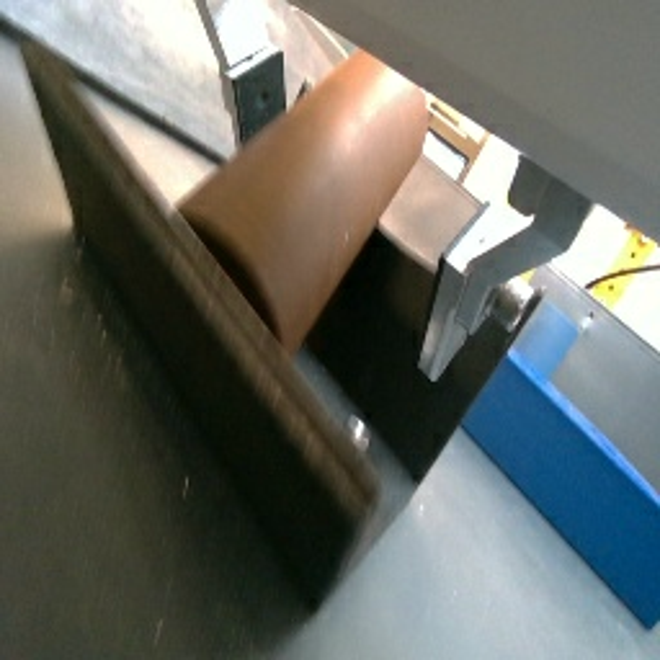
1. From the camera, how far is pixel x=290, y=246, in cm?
9.2
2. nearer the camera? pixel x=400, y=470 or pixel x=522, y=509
pixel x=400, y=470
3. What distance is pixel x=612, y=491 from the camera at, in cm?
25.0
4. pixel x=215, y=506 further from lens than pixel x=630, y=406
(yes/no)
No.
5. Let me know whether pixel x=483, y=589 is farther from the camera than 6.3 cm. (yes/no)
Yes.
